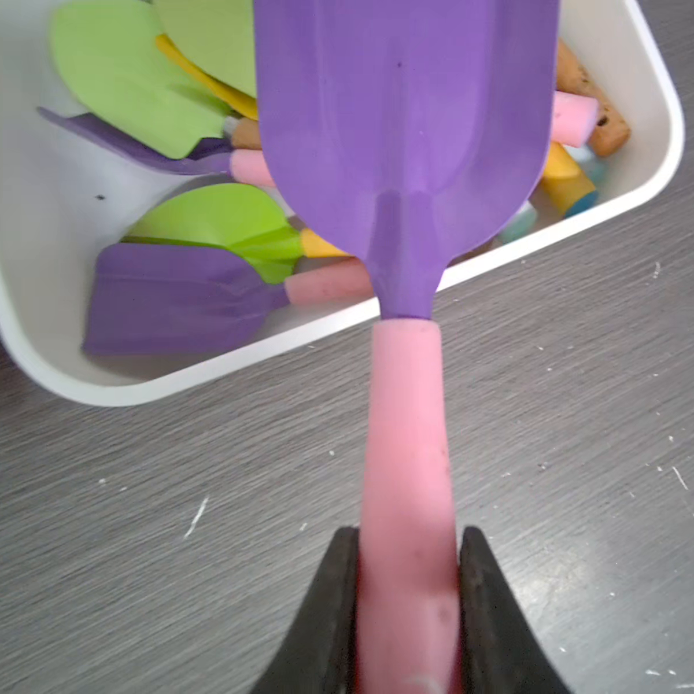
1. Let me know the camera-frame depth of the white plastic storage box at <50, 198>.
0.210 metres
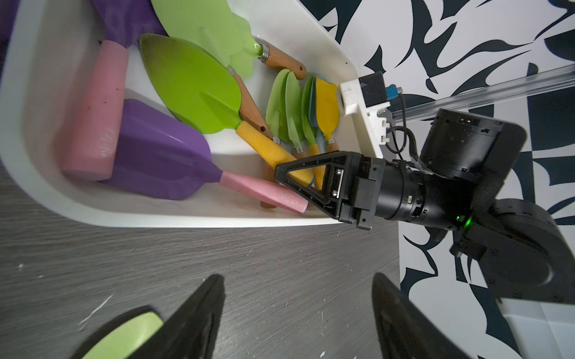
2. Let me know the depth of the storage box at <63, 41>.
0.150 metres
